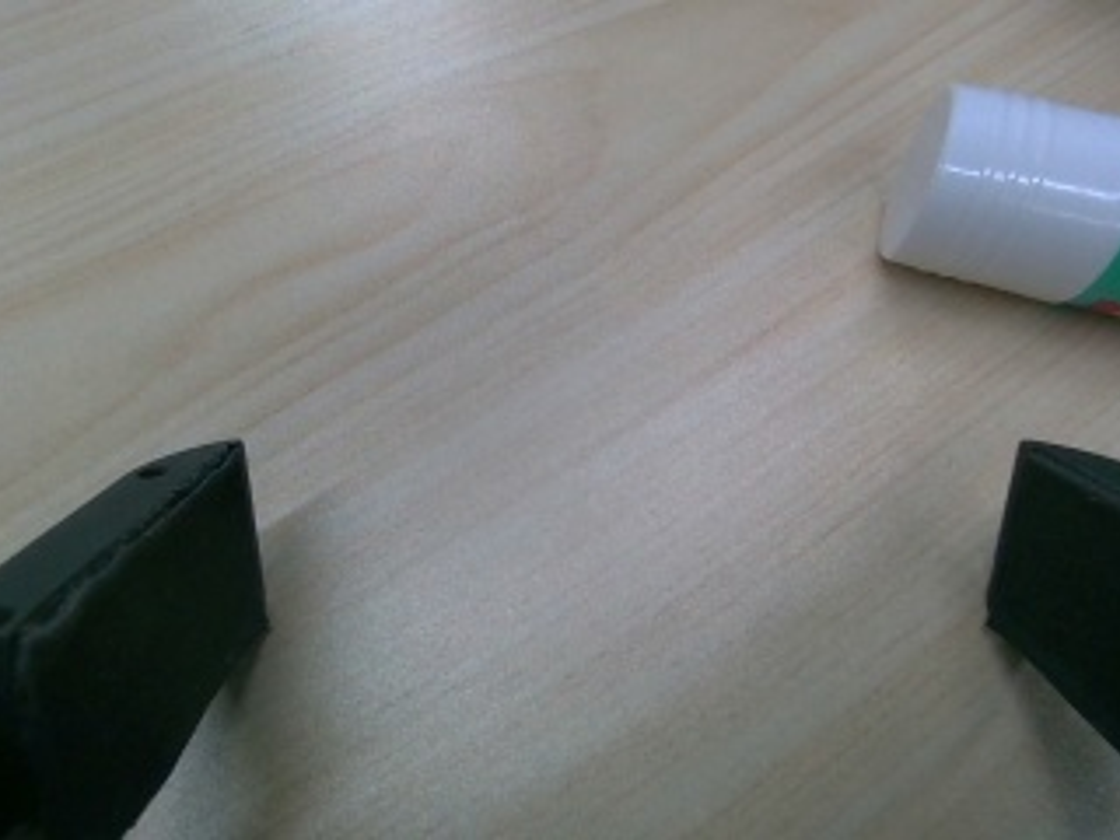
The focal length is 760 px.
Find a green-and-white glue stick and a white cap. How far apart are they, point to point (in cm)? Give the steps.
Green-and-white glue stick: pixel (1111, 215), depth ≈ 10.0 cm
White cap: pixel (1027, 169), depth ≈ 10.1 cm
Gap across the image ≈ 1.2 cm
Depth gap = 10.1 − 10.0 = 0.1 cm
Distance = √(gap across the image² + depth gap²) = √(1.2² + 0.1²) = 1.2 cm
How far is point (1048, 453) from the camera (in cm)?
7.9
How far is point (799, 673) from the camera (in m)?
0.10
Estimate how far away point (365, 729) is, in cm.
9.3
